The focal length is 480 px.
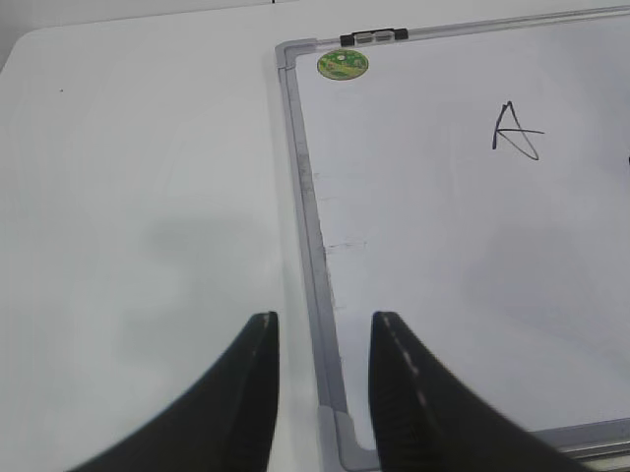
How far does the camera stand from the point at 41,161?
471 mm

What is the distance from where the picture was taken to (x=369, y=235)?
1.265ft

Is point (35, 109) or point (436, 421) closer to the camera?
point (436, 421)

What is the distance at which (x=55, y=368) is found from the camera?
0.335 m

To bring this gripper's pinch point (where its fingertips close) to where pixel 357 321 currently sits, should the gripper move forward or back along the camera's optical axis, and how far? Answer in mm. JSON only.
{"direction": "forward", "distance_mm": 219}

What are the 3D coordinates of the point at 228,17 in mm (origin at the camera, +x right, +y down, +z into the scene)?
(-109, -257, 618)

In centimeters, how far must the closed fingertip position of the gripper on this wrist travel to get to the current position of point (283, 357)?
21.7

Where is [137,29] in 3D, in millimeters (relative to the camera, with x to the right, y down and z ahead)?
(-223, -239, 614)

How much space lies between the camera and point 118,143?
0.481 m

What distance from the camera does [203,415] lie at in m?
0.075

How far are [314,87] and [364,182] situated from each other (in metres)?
0.147

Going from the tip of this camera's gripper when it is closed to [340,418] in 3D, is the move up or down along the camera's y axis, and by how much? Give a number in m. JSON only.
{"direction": "down", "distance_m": 0.090}

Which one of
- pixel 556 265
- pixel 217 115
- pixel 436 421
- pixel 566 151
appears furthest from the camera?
pixel 217 115

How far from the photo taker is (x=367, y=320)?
33.9 cm

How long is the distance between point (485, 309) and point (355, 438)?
0.125 m

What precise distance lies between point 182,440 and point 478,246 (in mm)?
336

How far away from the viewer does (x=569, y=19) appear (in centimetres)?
55.3

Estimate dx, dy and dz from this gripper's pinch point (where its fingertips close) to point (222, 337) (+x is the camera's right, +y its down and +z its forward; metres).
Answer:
(-0.067, 0.051, 0.219)

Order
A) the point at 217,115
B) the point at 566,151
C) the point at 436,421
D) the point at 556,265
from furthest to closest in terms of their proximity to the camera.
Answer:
the point at 217,115 → the point at 566,151 → the point at 556,265 → the point at 436,421

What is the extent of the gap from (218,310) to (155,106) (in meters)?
0.264

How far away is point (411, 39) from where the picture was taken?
55.1 centimetres

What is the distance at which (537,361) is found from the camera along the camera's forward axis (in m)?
0.311

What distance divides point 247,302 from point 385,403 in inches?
10.46

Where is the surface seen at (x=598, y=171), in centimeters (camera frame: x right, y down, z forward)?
(23.8, -4.1, 40.9)

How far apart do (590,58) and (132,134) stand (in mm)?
475

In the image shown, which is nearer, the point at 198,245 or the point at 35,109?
the point at 198,245

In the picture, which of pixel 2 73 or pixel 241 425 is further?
pixel 2 73
